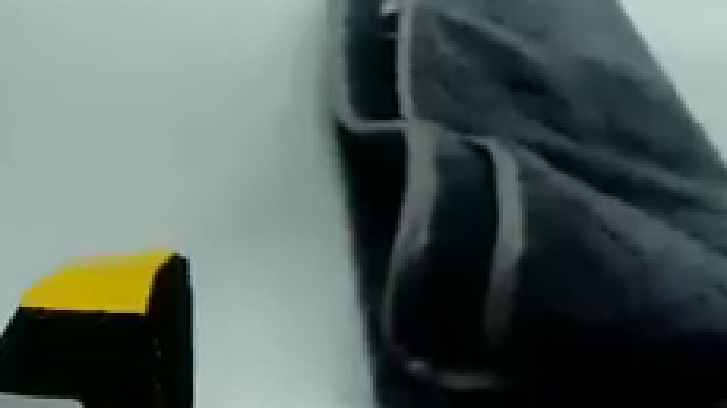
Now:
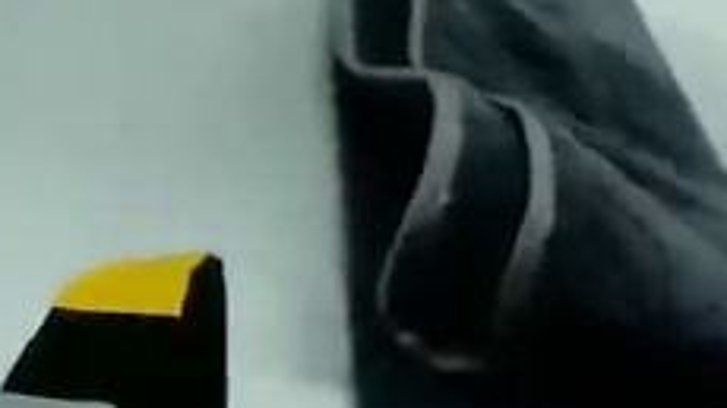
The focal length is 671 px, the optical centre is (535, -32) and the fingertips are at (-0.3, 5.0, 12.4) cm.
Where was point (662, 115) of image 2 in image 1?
[655, 122]
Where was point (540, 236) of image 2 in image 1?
[512, 260]
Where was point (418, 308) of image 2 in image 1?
[419, 336]
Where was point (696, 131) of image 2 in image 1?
[694, 131]
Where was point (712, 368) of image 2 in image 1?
[700, 355]
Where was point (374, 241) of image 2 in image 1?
[376, 280]
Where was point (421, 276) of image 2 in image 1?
[411, 309]
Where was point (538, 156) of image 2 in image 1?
[506, 188]
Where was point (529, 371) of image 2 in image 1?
[530, 380]
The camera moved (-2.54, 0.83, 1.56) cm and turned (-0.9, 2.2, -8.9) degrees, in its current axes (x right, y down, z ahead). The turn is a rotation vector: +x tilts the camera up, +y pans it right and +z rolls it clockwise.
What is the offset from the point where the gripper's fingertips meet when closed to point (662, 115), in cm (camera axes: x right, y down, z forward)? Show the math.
In image 1: (655, 122)
Lens distortion: small
Without the rotation = (655, 122) rotated by (0.9, -2.2, 8.9) degrees = (604, 125)
Disparity in x = 604 − 662 = -58 px
Pixels from centre = 604 − 535 = 69 px
Depth = (focal length × move right − pixels from centre × move ahead) ÷ disparity = (671 × (-2.54) − 69 × 1.56) ÷ (-58) = (-1704.34 − 107.64) ÷ (-58) = -1811.98 ÷ (-58) = 31.2 cm
Right of the camera ≈ 6.1 cm
Down from the camera ≈ 7.0 cm
From the fingertips = (right, down, depth) − fingertips = (6.1, 7.0, 31.2) − (-0.3, 5.0, 12.4) = (6.4, 2.0, 18.8) cm
If I closed now, would that point be between the fingertips? no
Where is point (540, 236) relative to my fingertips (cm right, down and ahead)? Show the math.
In image 1: (512, 260)
Lens distortion: noticeable, but triangulation still works here
Without the rotation = (512, 260) rotated by (0.9, -2.2, 8.9) degrees = (443, 240)
Disparity in x = 443 − 540 = -97 px
Pixels from centre = 443 − 535 = -92 px
Depth = (focal length × move right − pixels from centre × move ahead) ÷ disparity = (671 × (-2.54) − (-92) × 1.56) ÷ (-97) = (-1704.34 − (-143.52)) ÷ (-97) = -1560.82 ÷ (-97) = 16.1 cm
Right of the camera ≈ 0.1 cm
Down from the camera ≈ 6.8 cm
From the fingertips = (right, down, depth) − fingertips = (0.1, 6.8, 16.1) − (-0.3, 5.0, 12.4) = (0.4, 1.8, 3.7) cm
If I closed now, would that point be between the fingertips? no
